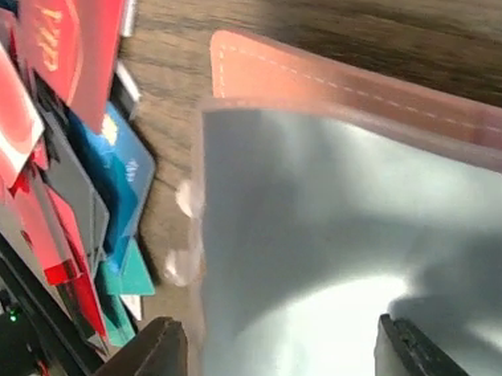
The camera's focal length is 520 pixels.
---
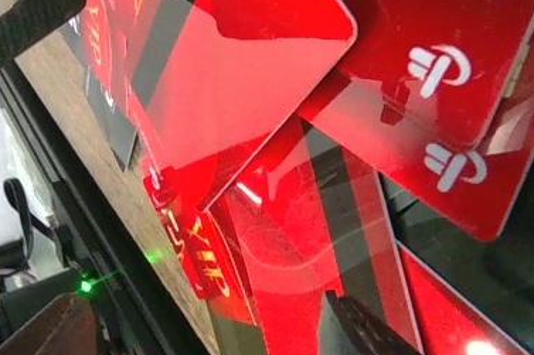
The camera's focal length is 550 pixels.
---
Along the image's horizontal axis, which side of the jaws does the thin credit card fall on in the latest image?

Right.

